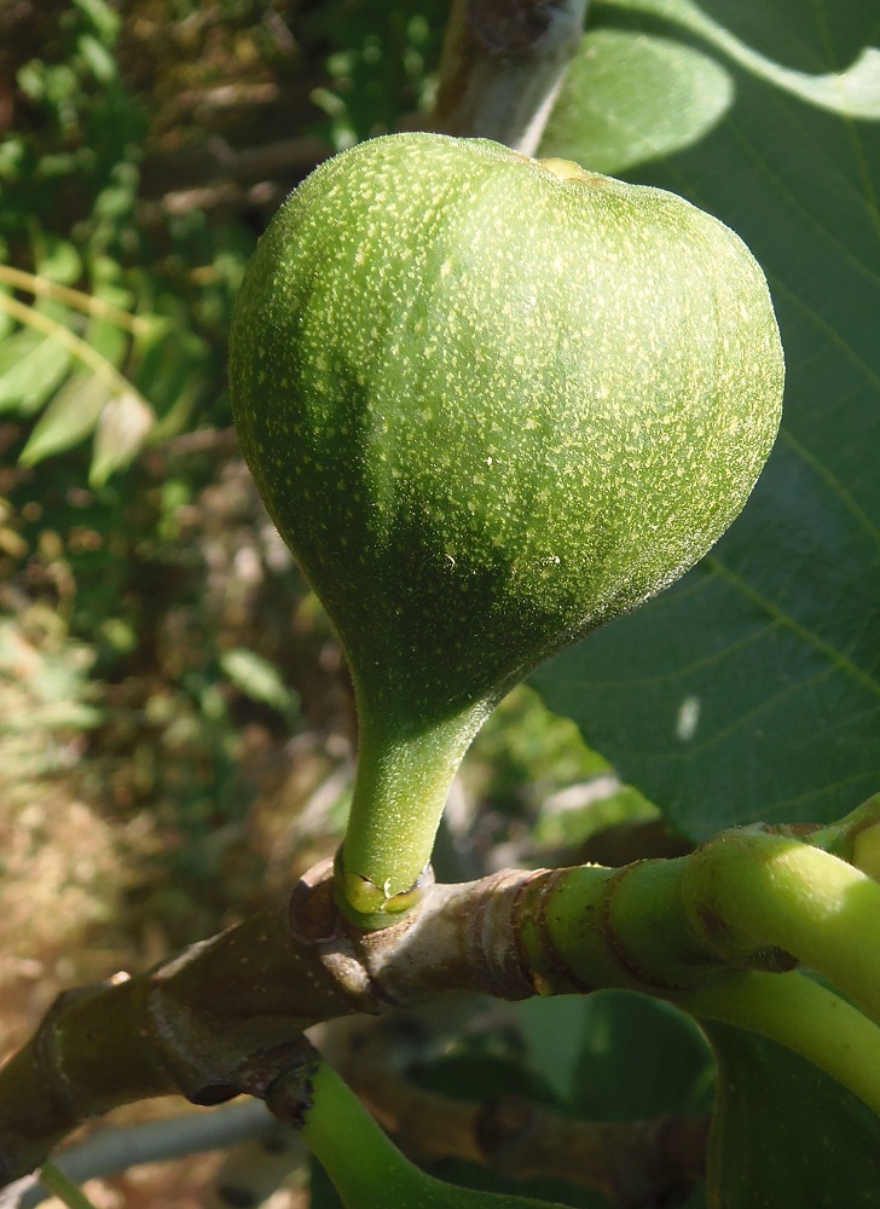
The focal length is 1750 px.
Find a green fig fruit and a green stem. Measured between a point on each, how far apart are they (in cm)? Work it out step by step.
Green fig fruit: pixel (490, 431), depth ≈ 11.8 cm
Green stem: pixel (398, 810), depth ≈ 13.6 cm
Gap across the image ≈ 2.8 cm
Depth gap = 13.6 − 11.8 = 1.8 cm
Straight-line distance = √(gap across the image² + depth gap²) = √(2.8² + 1.8²) = 3.3 cm
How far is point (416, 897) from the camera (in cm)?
13.8
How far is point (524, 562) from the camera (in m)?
0.123
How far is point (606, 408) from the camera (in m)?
0.119
